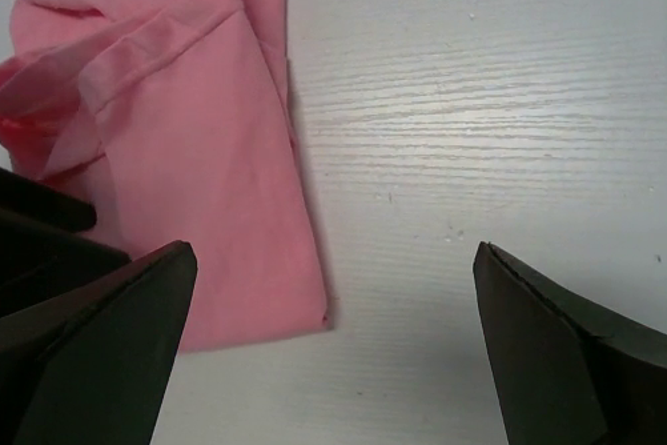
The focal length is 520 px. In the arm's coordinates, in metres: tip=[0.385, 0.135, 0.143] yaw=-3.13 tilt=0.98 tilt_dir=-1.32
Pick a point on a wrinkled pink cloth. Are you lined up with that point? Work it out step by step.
Wrinkled pink cloth: pixel (137, 100)
Going straight down, the gripper lands at: (423, 242)
Gap right in the image ≈ -0.160 m
Gap up in the image ≈ 0.079 m
Image right, in the arm's axes = (cos(yaw), sin(yaw)) = (cos(-3.13), sin(-3.13)) = (-1.000, -0.012)
Image up, in the arm's axes = (-sin(yaw), cos(yaw)) = (0.012, -1.000)
Move = gap right × image right + gap up × image up = -0.160 × (-1.000, -0.012) + 0.079 × (0.012, -1.000) = (0.161, -0.077) m
Target = tip + move = (0.385, 0.135) + (0.161, -0.077) = (0.546, 0.058) m
Length of the move = √(0.161² + (-0.077)²) = 0.178 m
Lined up (within 0.02 m)? 0.178 ≥ 0.02, so no
